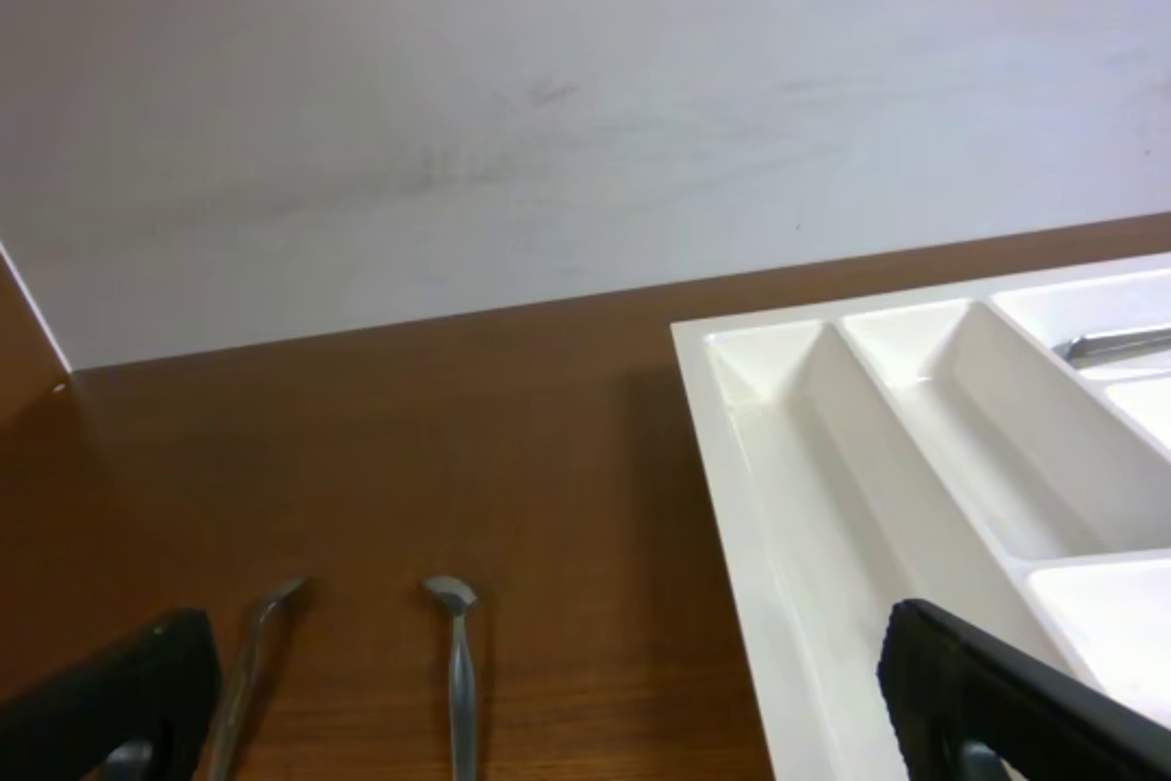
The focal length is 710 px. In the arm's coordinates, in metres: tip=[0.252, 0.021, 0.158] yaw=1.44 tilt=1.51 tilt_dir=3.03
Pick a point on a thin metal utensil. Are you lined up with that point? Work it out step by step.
Thin metal utensil: at (449, 589)
Where the gripper would land, going straight down: below the picture
Error right in the picture ≈ -0.078 m
Error up in the picture ≈ 0.176 m
Picture right, in the arm's axes = (cos(yaw), sin(yaw)) = (cos(1.44), sin(1.44)) = (0.130, 0.991)
Picture up, in the arm's axes = (-sin(yaw), cos(yaw)) = (-0.991, 0.130)
Move = error right × picture right + error up × picture up = -0.078 × (0.130, 0.991) + 0.176 × (-0.991, 0.130) = (-0.185, -0.054) m
Target = tip + move = (0.252, 0.021) + (-0.185, -0.054) = (0.067, -0.033) m
Length of the move = √((-0.185)² + (-0.054)²) = 0.193 m
Lined up (within 0.02 m)? 0.193 ≥ 0.02, so no
